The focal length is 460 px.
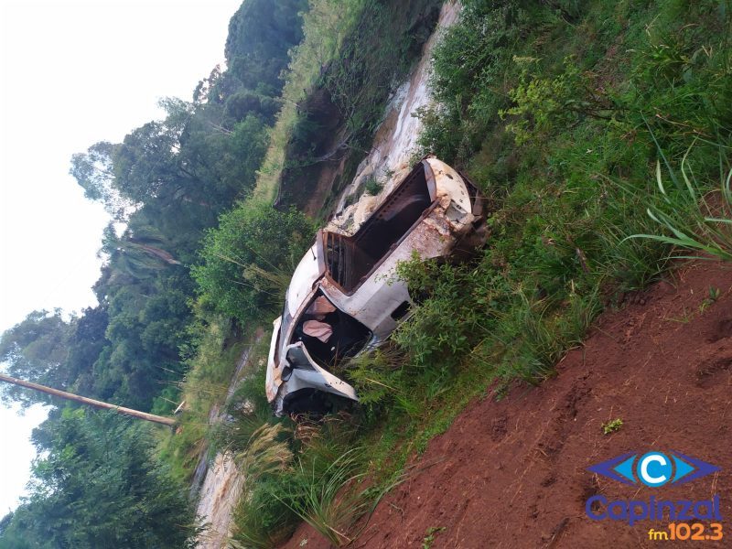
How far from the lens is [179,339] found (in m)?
21.2

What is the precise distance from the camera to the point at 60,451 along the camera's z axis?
6.63 metres

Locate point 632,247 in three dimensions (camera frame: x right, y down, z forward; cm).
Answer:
(171, -17, 295)

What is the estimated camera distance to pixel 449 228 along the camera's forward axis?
204 inches

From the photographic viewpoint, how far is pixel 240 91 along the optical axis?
2606 cm

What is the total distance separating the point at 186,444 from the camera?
14.4 metres

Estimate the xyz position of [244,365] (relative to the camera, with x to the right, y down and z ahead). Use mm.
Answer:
(-3064, 2301, 11617)

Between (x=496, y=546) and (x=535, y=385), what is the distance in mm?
1117

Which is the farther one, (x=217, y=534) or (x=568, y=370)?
(x=217, y=534)

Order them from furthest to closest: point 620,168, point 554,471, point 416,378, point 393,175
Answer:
point 393,175 → point 416,378 → point 620,168 → point 554,471

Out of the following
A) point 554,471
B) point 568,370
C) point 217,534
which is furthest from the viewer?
point 217,534

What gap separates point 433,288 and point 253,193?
1331 centimetres

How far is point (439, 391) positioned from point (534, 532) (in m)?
2.28

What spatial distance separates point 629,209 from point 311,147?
40.0 ft

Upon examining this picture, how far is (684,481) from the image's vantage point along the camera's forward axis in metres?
1.80

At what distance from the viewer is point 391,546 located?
3.19 metres

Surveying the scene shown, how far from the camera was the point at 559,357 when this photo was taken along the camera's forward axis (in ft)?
10.2

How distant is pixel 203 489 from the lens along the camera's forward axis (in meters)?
10.4

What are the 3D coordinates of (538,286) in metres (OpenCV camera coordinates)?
(1.43, 0.10, 3.81)

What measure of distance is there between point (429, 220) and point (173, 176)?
18.3 metres

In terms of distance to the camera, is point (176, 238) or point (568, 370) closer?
point (568, 370)

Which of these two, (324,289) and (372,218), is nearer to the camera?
(324,289)

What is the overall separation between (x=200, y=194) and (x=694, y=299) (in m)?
21.0
